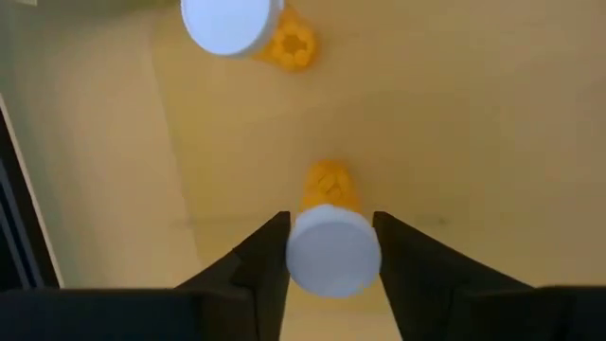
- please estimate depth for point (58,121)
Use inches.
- 7.1 inches, roughly.
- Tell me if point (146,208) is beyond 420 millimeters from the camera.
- no
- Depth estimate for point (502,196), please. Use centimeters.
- That's 12.6 centimeters.
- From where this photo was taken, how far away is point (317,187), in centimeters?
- Close to 12.7 centimeters.
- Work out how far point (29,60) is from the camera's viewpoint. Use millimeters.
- Roughly 177 millimeters.
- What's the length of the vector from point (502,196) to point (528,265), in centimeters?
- About 3.3 centimeters apart.
